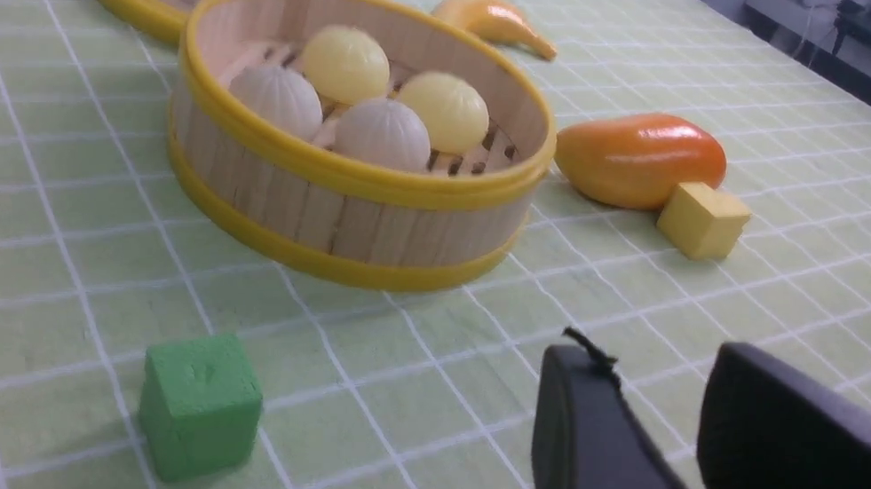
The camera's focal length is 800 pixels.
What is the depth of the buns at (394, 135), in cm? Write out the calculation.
Actual size ≈ 5.0 cm
Edge pixels: (336, 120), (429, 144)
Size in pixels = √((429 - 336)² + (144 - 120)²) = 96 px
Depth = focal length × actual size / size in pixels = 800 × 5.0 / 96 = 41.7 cm
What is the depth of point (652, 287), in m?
0.467
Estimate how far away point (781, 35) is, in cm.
138.1
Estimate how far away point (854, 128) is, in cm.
80.6
